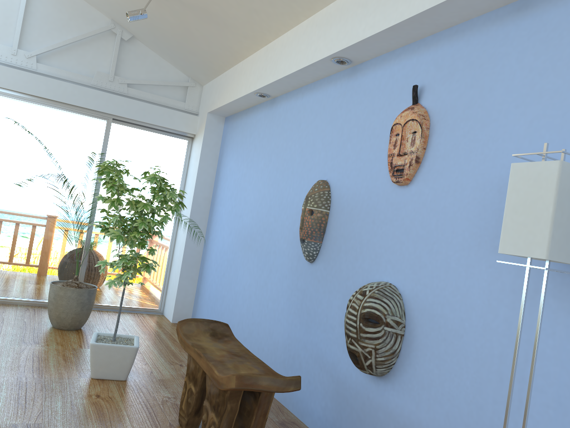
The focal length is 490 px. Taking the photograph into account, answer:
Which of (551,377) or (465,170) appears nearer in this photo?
(551,377)

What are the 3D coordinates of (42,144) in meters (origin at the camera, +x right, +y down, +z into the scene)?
(-2.20, -0.63, 4.48)

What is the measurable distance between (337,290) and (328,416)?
69cm

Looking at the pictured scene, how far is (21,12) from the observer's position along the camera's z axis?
4.65m

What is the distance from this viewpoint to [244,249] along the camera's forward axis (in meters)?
4.18

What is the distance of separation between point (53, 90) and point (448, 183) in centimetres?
405

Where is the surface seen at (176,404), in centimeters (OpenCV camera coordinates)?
(-64, 112, 291)

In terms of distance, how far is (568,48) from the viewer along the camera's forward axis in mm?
1794

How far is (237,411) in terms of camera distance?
2220 millimetres

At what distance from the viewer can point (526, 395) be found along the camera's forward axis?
5.22 ft

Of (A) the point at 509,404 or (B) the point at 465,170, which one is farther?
(B) the point at 465,170

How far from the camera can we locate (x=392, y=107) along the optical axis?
267 cm

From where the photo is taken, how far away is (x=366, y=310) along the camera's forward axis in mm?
2331

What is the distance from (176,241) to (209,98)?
1577mm

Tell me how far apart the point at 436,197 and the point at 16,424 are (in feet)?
7.34

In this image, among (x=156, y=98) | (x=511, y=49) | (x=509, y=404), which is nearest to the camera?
(x=509, y=404)

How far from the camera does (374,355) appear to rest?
2311 mm

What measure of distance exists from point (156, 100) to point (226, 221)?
1.61 metres

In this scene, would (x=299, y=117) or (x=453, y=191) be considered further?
(x=299, y=117)

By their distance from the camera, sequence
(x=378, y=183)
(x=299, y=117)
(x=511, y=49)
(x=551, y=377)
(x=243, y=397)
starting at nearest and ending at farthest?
(x=551, y=377), (x=511, y=49), (x=243, y=397), (x=378, y=183), (x=299, y=117)

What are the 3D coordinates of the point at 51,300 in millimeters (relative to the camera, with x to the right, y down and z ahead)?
(-1934, 712, 4088)

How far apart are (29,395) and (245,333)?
1.62m

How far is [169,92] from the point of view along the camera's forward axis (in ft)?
17.6
